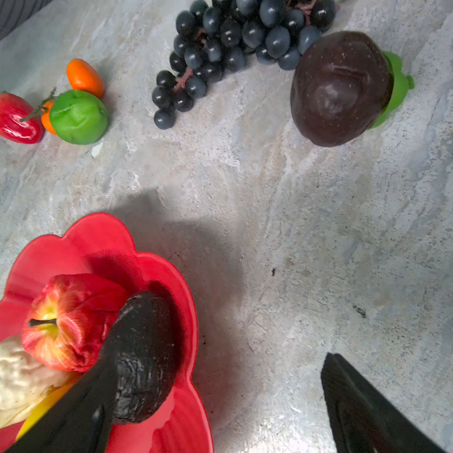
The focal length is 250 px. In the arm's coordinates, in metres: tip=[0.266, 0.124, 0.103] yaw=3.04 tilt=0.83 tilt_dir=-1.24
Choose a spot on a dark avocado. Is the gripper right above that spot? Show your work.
Dark avocado: at (148, 353)
Spot straight below the gripper: (273, 334)
Error right in the image ≈ -0.069 m
Error up in the image ≈ -0.008 m
Image right, in the arm's axes = (cos(yaw), sin(yaw)) = (cos(3.04), sin(3.04)) = (-0.995, 0.101)
Image up, in the arm's axes = (-sin(yaw), cos(yaw)) = (-0.101, -0.995)
Move = error right × image right + error up × image up = -0.069 × (-0.995, 0.101) + (-0.008) × (-0.101, -0.995) = (0.069, 0.001) m
Target = tip + move = (0.266, 0.124) + (0.069, 0.001) = (0.335, 0.125) m
Distance to move = √(0.069² + 0.001²) = 0.069 m
Lined up (within 0.02 m)? 0.069 ≥ 0.02, so no
